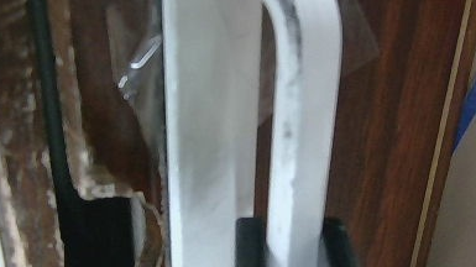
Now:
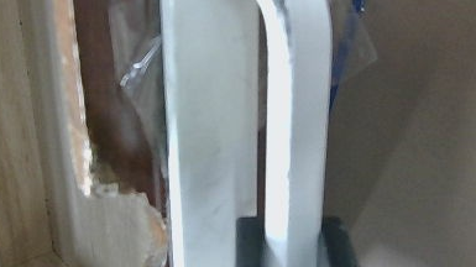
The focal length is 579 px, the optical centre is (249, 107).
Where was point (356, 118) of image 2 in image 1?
out of view
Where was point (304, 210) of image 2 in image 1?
moved
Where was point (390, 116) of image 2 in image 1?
out of view
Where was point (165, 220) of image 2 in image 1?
moved
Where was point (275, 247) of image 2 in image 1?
moved
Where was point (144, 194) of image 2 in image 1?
moved
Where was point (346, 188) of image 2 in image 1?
[466, 234]
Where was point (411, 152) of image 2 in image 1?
out of view
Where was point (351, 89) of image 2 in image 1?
out of view
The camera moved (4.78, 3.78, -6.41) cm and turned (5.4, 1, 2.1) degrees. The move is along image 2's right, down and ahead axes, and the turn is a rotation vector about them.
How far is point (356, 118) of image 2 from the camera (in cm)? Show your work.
Same point in image 1: out of view, so can't triangulate
Depth by eye ≈ 32.8 cm
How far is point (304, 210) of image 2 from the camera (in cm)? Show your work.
Same point in image 1: it moved, so can't triangulate
Depth by eye ≈ 13.3 cm
